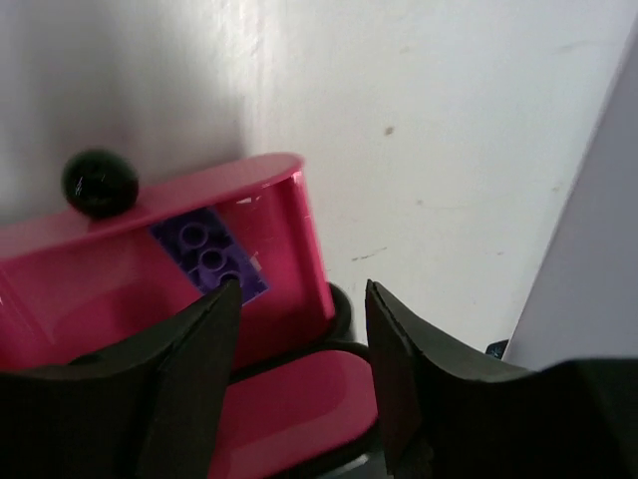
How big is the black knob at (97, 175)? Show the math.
Physical span ≈ 2.9 cm
Opposite edges: (88, 149), (111, 217)
Span in pixels = √((111 - 88)² + (217 - 149)²) = 72 px
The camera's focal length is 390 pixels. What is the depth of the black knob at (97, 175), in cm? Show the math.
Depth = focal length × physical span / span in pixels = 390 × 2.9 / 72 = 15.7 cm
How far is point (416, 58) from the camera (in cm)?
26.9
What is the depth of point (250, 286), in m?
0.21
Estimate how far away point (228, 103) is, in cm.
24.5
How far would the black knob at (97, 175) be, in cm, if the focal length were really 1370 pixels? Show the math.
Depth = focal length × physical span / span in pixels = 1370 × 2.9 / 72 = 55.2 cm
